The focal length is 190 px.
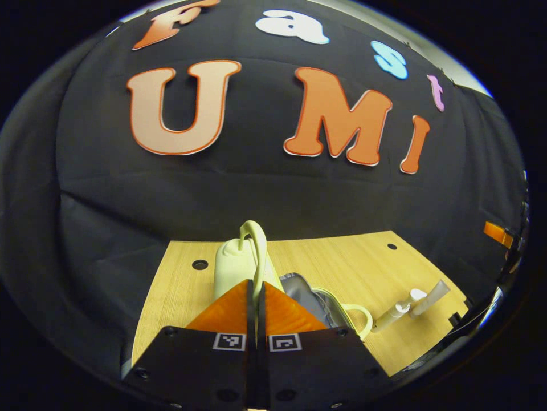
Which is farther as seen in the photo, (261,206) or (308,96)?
(261,206)

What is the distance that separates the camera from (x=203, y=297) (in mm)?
451

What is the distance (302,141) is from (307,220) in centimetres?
34.8

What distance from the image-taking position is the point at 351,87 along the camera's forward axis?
0.43 m

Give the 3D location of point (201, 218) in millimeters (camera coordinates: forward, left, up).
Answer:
(616, 256, -52)

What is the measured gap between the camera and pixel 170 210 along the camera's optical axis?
22.29 inches

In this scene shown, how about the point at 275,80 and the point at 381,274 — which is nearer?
the point at 275,80

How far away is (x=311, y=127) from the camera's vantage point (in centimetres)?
49.0

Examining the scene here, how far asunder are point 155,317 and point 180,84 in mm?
736

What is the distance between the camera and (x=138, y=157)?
43.4 centimetres

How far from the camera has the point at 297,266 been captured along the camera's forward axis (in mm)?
641

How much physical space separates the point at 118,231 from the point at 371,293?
98.5cm

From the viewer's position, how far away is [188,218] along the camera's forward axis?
604mm

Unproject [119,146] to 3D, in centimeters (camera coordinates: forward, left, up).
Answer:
(39.1, 47.3, 21.8)

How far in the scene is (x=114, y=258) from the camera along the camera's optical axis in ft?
1.62

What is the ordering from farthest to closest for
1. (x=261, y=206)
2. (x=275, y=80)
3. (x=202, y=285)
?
(x=261, y=206) > (x=202, y=285) > (x=275, y=80)

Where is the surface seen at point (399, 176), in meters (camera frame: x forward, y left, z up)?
(0.671, -0.570, 0.151)

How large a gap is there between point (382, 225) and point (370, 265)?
0.30 metres

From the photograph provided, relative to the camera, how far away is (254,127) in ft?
1.53

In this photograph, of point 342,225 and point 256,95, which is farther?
point 342,225

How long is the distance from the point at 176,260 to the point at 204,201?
28.1 cm

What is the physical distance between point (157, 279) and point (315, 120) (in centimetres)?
76.2

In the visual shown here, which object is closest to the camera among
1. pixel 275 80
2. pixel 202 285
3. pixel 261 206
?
pixel 275 80
